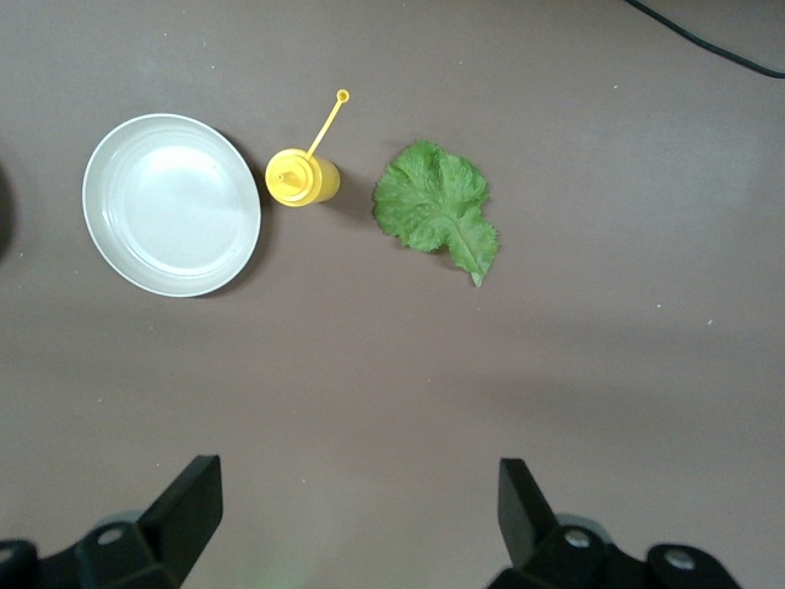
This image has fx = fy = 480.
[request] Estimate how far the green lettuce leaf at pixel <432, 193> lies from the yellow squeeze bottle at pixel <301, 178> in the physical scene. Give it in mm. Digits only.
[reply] 178
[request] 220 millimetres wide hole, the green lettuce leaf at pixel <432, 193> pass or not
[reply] Yep
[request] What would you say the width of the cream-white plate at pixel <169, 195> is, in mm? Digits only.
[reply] 195
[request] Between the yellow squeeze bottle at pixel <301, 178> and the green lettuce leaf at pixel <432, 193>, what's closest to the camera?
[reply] yellow squeeze bottle
